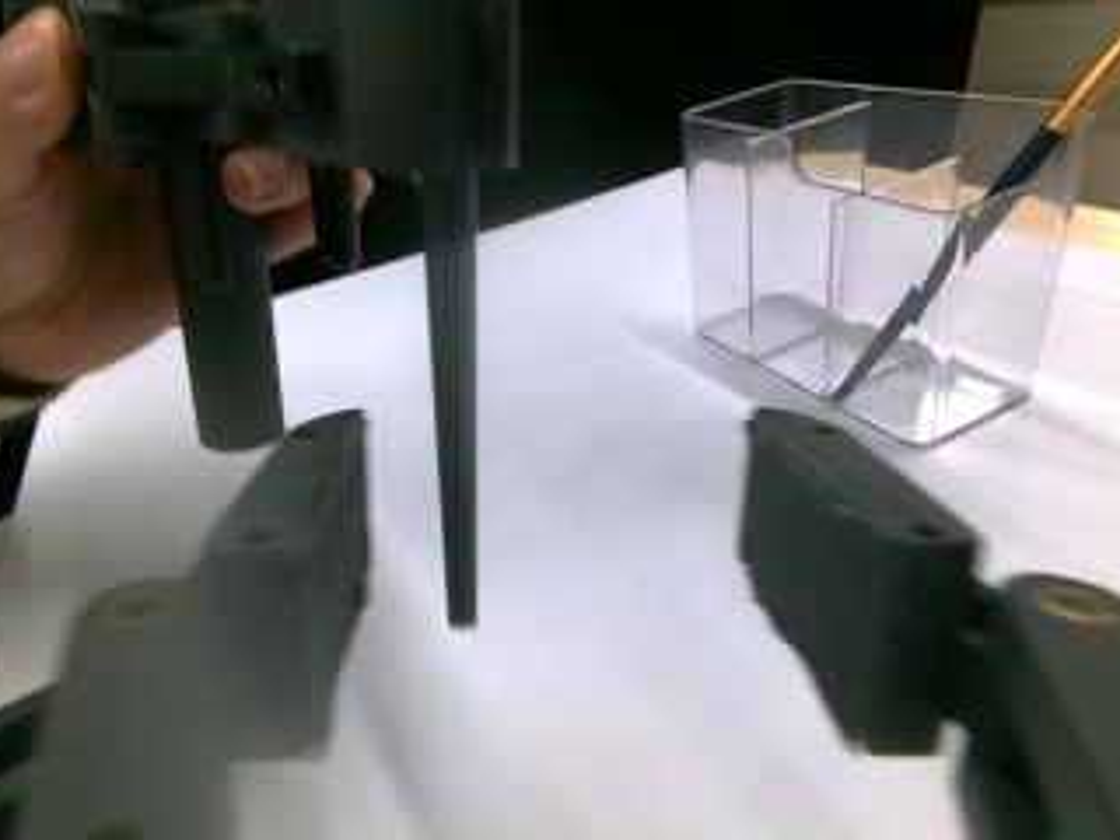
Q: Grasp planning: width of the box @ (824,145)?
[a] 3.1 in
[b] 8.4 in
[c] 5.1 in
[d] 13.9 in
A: c
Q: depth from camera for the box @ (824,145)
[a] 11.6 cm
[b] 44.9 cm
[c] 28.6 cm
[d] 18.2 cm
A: c
